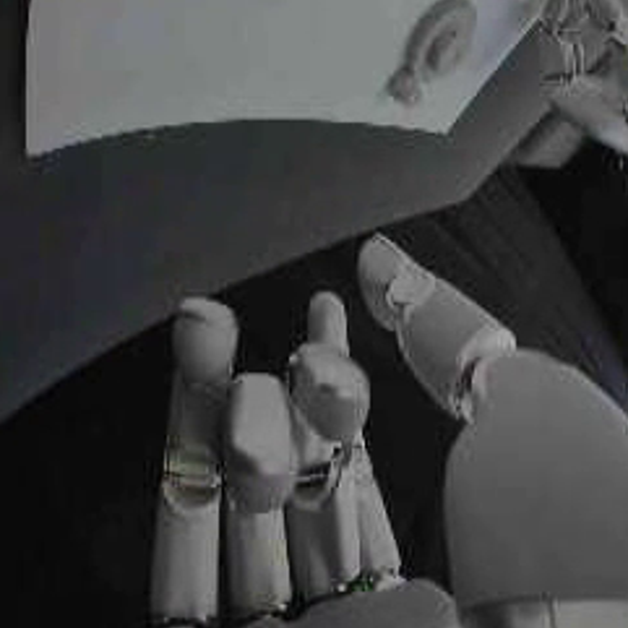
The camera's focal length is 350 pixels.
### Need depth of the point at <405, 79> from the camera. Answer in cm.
Roughly 23.3cm

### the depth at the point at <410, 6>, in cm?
Roughly 18.8cm

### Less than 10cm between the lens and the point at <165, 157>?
No

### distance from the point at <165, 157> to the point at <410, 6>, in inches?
Roughly 6.2in

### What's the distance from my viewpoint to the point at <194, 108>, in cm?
Roughly 16.3cm

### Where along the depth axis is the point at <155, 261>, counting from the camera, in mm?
Roughly 238mm

